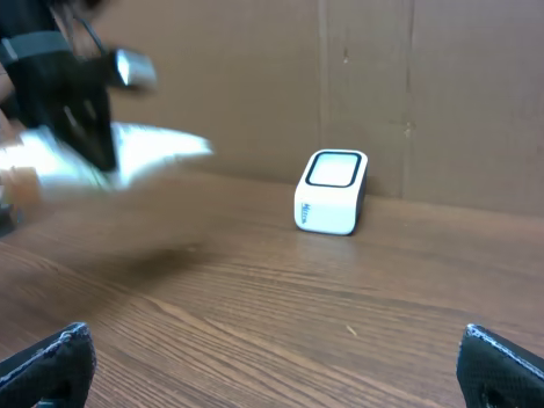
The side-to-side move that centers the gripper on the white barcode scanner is 0.075m right.
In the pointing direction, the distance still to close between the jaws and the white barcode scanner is 0.412m.
